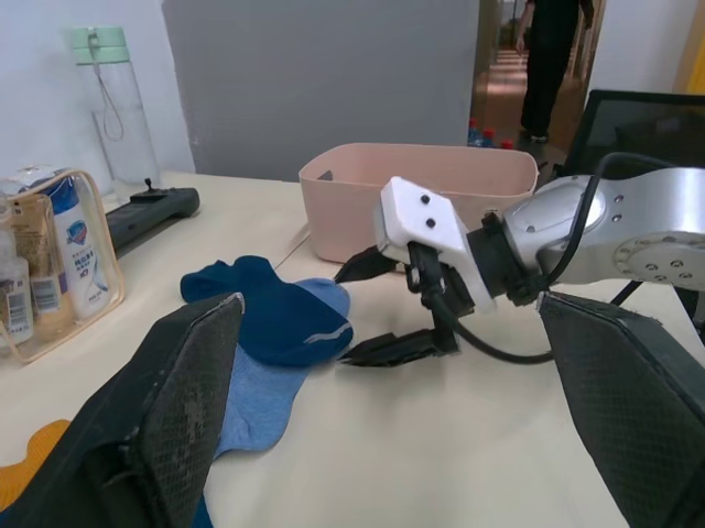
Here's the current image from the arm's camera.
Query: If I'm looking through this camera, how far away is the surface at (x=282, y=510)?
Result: 9.3 in
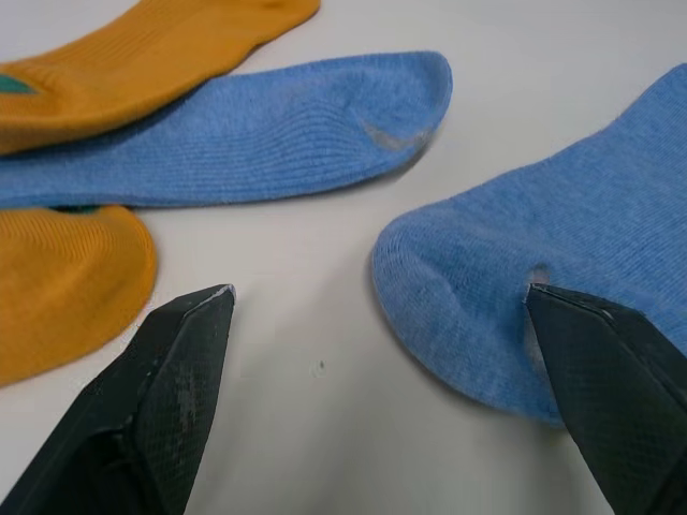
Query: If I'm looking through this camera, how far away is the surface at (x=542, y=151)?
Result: 6.4 in
